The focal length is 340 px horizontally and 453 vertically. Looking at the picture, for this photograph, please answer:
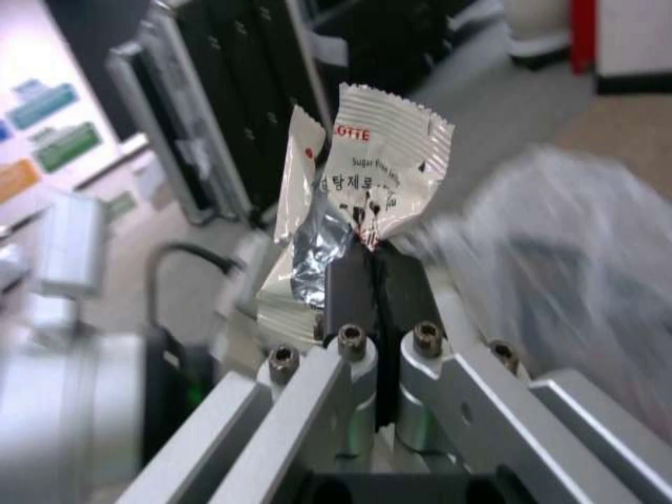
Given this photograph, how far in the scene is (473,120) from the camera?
133.4cm

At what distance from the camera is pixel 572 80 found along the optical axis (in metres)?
1.204

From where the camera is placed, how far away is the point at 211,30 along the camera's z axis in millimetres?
1149

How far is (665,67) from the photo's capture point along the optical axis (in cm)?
89.6

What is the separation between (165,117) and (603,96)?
171.4 centimetres

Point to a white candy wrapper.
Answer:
[371,181]

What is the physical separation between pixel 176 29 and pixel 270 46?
321 millimetres

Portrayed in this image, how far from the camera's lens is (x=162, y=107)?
153.6 centimetres

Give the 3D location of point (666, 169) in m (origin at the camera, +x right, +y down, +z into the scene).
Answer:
(0.721, -0.135, 0.724)

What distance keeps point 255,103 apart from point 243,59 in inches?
4.74

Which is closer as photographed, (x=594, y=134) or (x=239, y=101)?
(x=594, y=134)

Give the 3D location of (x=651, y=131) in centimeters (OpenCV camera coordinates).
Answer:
(78.9, -22.6, 82.9)

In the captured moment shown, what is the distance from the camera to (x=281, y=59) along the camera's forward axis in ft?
4.171

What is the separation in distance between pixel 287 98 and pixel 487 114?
79.0 centimetres

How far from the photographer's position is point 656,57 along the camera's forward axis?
2.952 feet

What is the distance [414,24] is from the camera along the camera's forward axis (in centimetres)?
170.1

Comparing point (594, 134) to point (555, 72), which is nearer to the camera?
point (594, 134)
